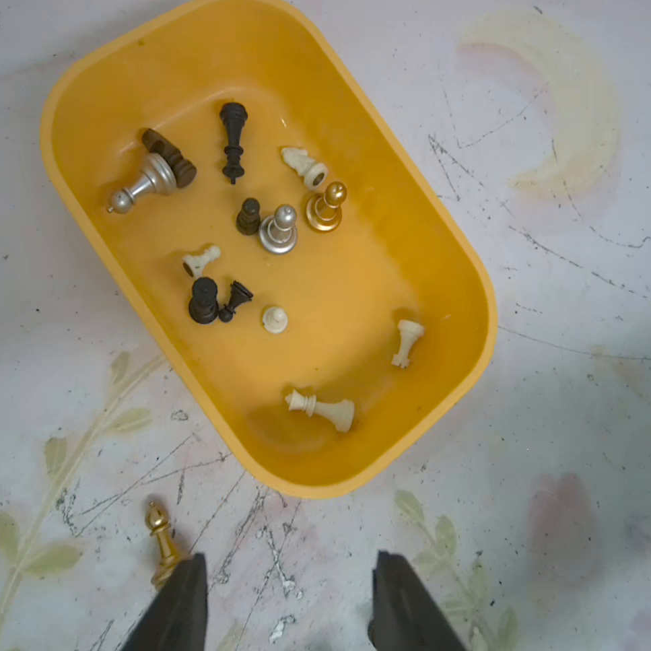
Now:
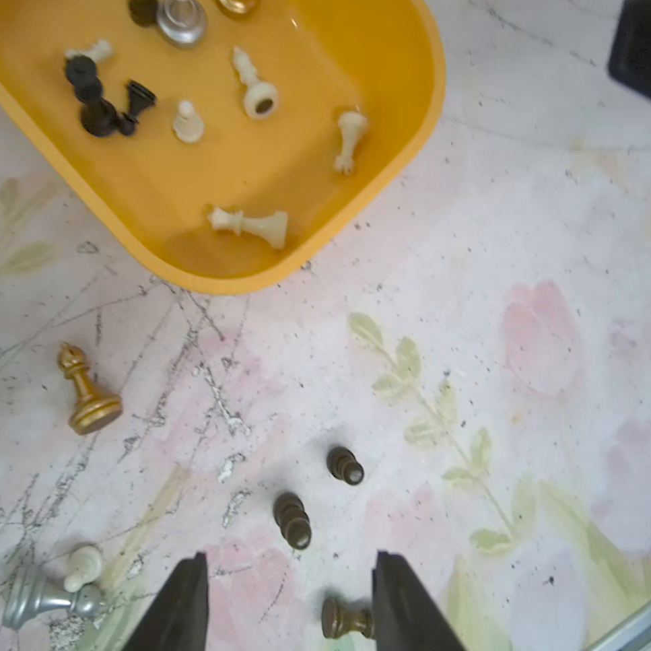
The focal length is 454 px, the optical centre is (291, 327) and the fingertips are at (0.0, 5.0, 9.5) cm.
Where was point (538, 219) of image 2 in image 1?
[564, 416]
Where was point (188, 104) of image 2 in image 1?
[276, 299]
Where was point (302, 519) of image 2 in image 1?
out of view
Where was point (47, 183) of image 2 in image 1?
[153, 358]
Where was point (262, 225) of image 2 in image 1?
[332, 410]
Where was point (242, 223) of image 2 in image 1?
[315, 407]
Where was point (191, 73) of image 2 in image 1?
[280, 274]
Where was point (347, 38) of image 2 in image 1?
[411, 262]
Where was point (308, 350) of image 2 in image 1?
[358, 521]
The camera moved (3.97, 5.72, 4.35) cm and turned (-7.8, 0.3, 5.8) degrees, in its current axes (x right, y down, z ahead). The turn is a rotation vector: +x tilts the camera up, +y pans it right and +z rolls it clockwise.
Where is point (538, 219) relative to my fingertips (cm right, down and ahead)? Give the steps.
Same point in image 1: (564, 416)
Lens distortion: small, but non-square pixels can throw off triangulation
Depth by eye ≈ 27.8 cm
Right of the camera ≈ 15.2 cm
Down from the camera ≈ -6.2 cm
Offset = (right, down, depth) - fingertips = (15.2, -6.2, 27.8) - (0.0, 5.0, 9.5) = (15.2, -11.2, 18.3) cm
Between the fingers? no
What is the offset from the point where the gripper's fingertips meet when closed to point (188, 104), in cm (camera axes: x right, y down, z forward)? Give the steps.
Same point in image 1: (276, 299)
Lens distortion: small, but non-square pixels can throw off triangulation
Depth by eye ≈ 22.0 cm
Right of the camera ≈ -5.0 cm
Down from the camera ≈ -10.2 cm
Offset = (right, down, depth) - fingertips = (-5.0, -10.2, 22.0) - (0.0, 5.0, 9.5) = (-5.0, -15.2, 12.5) cm
Between the fingers? no
